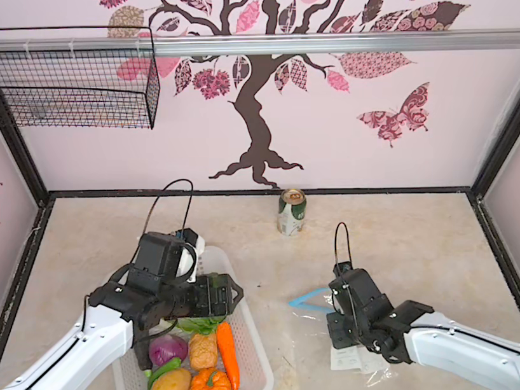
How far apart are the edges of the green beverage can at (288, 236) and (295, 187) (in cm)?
12.3
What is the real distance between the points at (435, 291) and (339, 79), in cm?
52.7
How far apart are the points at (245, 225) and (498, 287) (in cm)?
60.9
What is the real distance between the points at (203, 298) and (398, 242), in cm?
59.5
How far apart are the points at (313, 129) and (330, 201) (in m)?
0.199
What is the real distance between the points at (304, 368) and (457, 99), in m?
0.729
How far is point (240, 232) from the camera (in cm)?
115.4
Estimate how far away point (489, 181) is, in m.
1.221
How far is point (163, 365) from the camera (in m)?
0.868
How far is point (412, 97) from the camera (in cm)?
108.5
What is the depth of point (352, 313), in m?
0.702
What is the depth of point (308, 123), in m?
1.141
